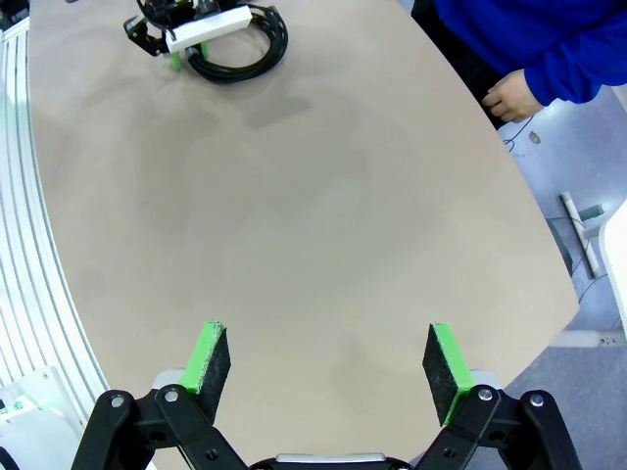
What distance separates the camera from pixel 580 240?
151.6cm

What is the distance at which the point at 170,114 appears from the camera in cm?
39.3

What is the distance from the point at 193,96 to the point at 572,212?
1.876 metres

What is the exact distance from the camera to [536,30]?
45.7 centimetres

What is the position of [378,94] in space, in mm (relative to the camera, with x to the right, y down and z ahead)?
(86, -197, 446)

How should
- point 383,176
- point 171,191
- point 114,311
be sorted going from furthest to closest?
point 383,176, point 171,191, point 114,311

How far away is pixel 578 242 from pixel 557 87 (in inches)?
58.13

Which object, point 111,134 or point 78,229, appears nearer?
point 78,229

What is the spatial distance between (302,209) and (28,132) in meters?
0.555

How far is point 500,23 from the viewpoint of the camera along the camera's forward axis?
1.622ft

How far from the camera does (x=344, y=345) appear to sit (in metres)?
0.369

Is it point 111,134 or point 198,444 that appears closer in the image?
point 198,444

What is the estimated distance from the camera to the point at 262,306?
364 millimetres

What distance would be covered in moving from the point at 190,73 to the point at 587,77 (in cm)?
61.8

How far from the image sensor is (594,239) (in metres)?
1.547

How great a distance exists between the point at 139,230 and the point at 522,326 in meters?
0.486

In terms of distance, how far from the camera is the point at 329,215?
0.397 meters

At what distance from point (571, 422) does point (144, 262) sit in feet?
6.562

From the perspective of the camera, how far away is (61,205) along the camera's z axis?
1.141 feet

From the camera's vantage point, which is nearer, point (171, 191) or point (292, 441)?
point (292, 441)

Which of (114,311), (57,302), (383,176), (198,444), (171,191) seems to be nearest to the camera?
(198,444)

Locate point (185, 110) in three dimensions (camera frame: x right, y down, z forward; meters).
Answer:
(-0.157, -0.161, 0.397)

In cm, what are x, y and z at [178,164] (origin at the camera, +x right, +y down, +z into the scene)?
(-15.4, -8.8, 38.2)
